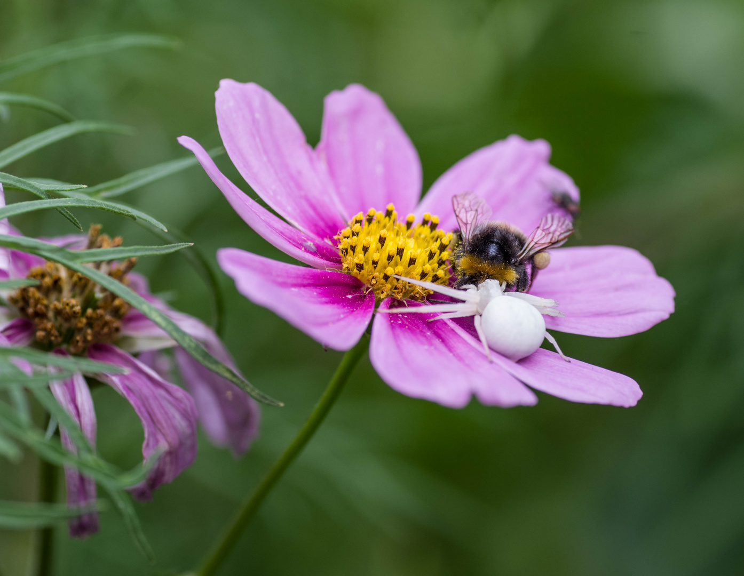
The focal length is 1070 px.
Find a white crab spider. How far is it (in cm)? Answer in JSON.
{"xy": [496, 316], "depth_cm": 12.3}
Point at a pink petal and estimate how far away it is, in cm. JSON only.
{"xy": [86, 421], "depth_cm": 11.5}
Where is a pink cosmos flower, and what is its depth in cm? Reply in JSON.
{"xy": [365, 250], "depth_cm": 13.9}
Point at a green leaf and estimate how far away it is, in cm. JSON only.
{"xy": [145, 176], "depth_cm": 12.3}
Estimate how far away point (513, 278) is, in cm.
14.0
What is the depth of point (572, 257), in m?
0.152
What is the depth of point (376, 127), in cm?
16.1
